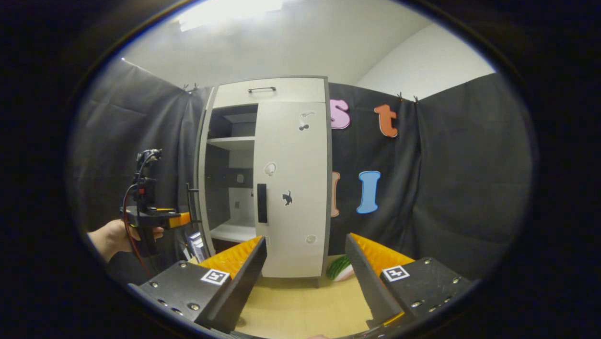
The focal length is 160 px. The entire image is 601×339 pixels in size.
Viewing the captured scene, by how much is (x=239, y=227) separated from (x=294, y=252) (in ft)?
1.25

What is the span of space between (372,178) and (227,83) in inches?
40.14

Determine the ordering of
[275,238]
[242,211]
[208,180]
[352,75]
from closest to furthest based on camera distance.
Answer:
[275,238]
[208,180]
[242,211]
[352,75]

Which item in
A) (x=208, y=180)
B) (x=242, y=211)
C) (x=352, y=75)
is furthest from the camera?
(x=352, y=75)

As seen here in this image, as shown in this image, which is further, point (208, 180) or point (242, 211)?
point (242, 211)

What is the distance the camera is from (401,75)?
112.7 centimetres

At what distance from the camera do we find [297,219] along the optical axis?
0.49m

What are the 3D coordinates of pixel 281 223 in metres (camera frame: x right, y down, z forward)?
(-0.065, 0.207, 0.489)

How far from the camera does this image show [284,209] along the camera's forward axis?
0.49 meters

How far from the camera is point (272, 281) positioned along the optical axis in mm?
541

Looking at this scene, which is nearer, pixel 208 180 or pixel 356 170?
pixel 208 180

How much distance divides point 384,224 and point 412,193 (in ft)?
1.09

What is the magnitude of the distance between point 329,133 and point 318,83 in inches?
11.01

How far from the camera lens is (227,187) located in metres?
0.81

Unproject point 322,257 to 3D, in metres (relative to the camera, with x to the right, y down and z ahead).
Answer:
(0.081, 0.372, 0.487)

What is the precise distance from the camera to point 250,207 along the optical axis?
84.5cm

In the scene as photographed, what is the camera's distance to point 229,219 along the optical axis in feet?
2.67

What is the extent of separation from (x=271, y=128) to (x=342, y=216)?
2.381 ft

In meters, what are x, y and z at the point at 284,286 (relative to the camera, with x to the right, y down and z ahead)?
(-0.076, 0.609, 0.512)

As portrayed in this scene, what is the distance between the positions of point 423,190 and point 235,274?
1204 mm

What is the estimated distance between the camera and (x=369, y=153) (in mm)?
910

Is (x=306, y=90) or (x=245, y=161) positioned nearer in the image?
(x=306, y=90)

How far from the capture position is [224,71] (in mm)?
1750
